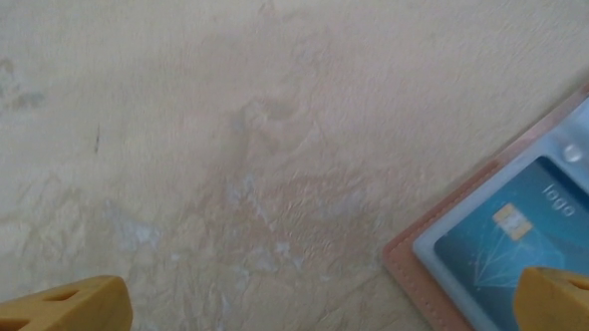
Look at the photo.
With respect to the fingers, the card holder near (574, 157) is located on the right.
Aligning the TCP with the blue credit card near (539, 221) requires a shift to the right.
